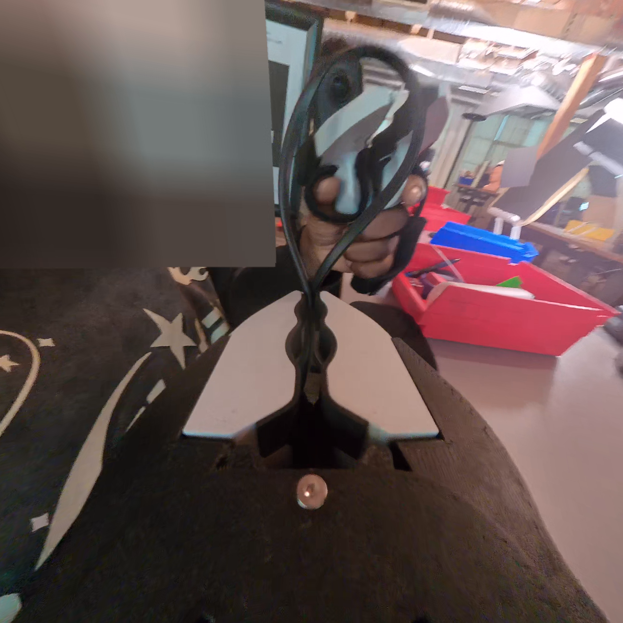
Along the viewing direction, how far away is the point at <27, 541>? Approximately 11.9cm.
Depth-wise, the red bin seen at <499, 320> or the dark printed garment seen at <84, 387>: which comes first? The dark printed garment.
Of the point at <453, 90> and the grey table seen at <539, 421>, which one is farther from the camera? The more distant is the point at <453, 90>.
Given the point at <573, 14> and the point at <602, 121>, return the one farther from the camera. The point at <573, 14> is deeper.
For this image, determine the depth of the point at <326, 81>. The camera is 20.9cm from the point at <326, 81>.
